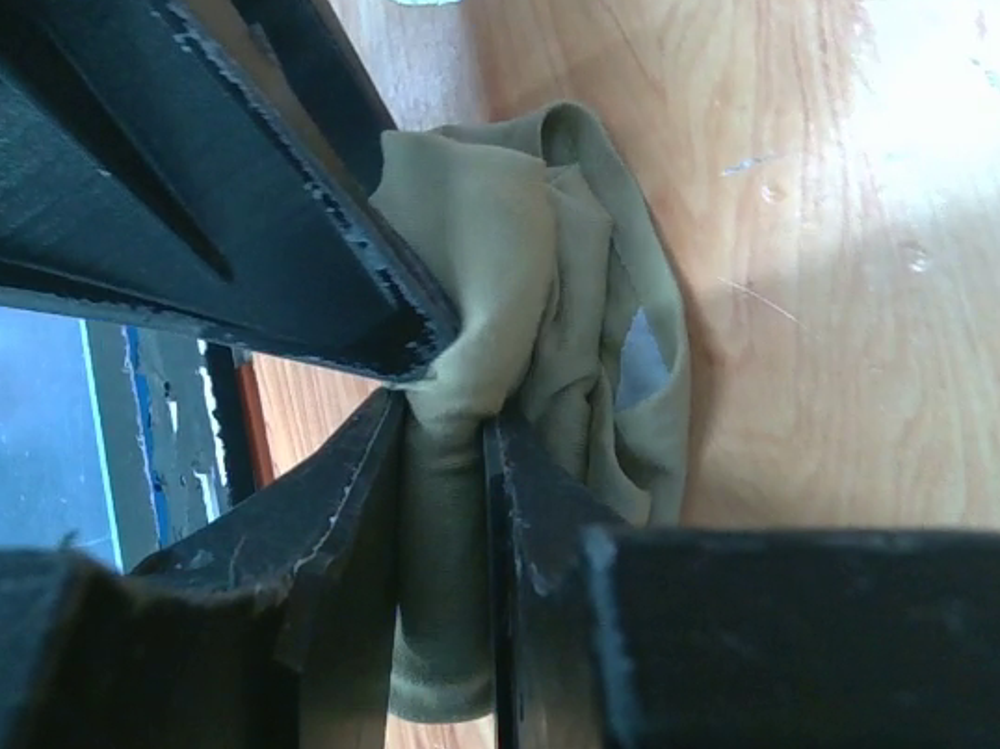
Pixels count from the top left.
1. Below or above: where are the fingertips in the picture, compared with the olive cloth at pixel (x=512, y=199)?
below
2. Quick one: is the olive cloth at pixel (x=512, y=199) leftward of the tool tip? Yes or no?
no
